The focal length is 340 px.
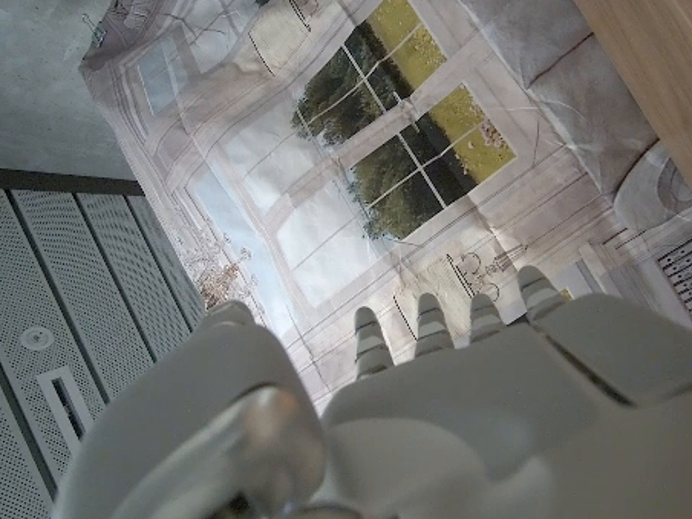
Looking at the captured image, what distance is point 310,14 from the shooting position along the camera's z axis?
642 mm

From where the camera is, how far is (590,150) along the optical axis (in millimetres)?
447

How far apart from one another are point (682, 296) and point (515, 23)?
43.2 centimetres

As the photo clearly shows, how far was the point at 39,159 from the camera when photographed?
139.1 cm

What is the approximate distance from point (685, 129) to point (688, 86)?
5.9 centimetres

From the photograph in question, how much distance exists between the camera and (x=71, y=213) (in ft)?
4.689

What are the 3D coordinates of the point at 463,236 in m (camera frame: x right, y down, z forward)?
(0.180, -0.032, 0.500)

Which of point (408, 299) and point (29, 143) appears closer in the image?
point (408, 299)

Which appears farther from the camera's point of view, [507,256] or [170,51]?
[170,51]

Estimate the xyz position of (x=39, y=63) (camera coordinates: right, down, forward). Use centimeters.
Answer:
(-86.6, -51.4, 110.1)

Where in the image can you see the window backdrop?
(360,152)

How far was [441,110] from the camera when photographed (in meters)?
0.537

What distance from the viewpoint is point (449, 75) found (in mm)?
535

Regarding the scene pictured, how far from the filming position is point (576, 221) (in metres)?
0.453

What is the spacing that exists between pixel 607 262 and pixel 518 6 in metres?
0.369

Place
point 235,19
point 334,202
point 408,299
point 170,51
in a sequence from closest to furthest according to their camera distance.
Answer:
point 408,299, point 334,202, point 235,19, point 170,51

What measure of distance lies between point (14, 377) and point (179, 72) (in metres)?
0.924

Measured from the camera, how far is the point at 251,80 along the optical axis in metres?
0.701
